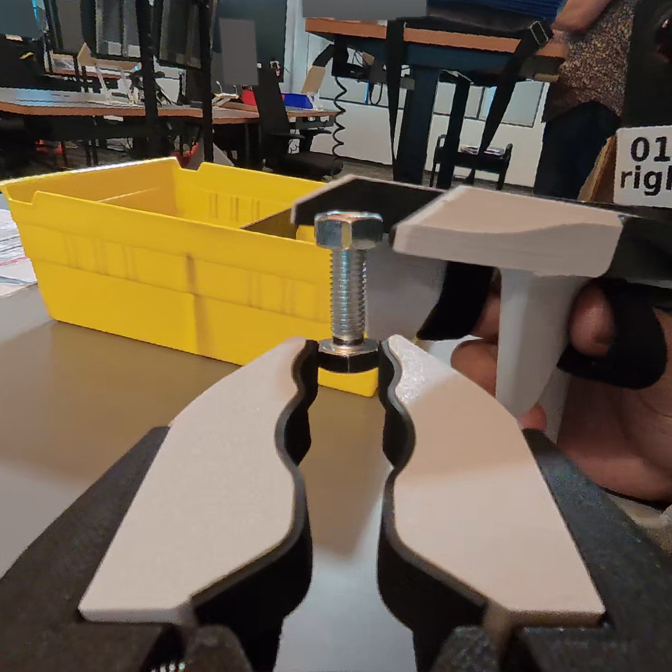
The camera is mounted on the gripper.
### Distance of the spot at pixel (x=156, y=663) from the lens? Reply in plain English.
The camera is separated from the spot at pixel (x=156, y=663) by 0.058 m.

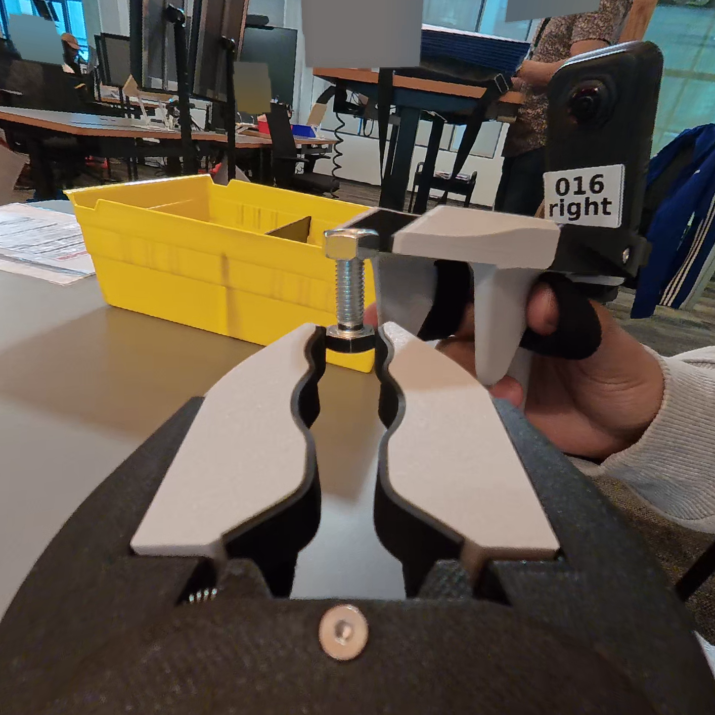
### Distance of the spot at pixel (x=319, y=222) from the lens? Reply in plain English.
The camera is separated from the spot at pixel (x=319, y=222) by 0.493 m.

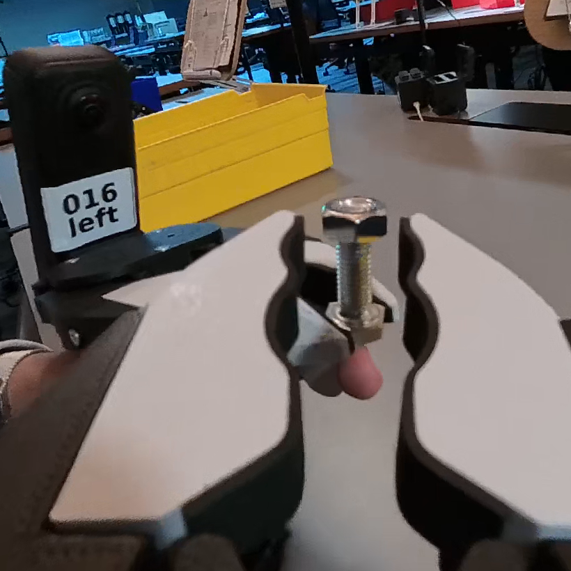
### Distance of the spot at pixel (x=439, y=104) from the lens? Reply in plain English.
The camera is separated from the spot at pixel (x=439, y=104) by 0.818 m.

